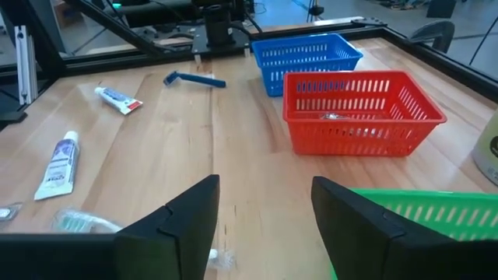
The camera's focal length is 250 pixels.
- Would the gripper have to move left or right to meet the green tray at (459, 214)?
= right
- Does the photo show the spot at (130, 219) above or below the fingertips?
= below
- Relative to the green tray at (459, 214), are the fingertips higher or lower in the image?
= higher
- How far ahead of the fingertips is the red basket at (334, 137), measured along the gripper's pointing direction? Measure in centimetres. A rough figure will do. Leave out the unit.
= 15
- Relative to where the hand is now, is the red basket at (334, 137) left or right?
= right
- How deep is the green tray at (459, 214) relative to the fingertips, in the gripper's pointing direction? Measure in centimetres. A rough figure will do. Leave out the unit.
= 5
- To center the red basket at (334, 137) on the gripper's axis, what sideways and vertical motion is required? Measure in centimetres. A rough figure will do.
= right by 8 / down by 3
